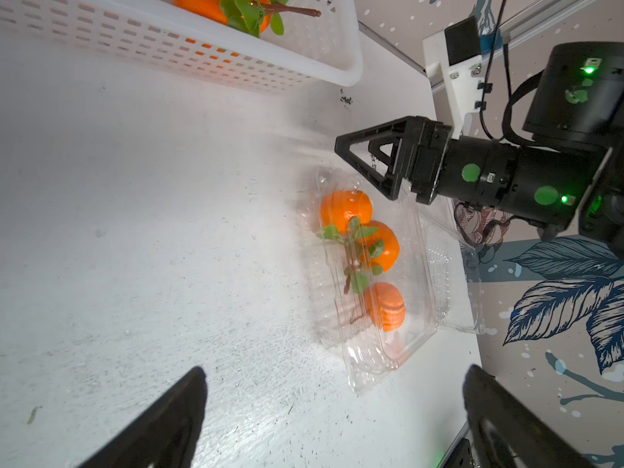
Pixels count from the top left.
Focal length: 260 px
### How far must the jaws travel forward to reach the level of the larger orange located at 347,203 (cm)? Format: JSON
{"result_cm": 22.0}

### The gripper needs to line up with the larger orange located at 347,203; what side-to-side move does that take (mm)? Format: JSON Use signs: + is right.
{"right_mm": 15}

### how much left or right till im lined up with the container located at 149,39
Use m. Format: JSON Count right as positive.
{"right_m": -0.124}

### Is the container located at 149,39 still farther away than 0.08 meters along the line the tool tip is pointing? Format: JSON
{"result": true}

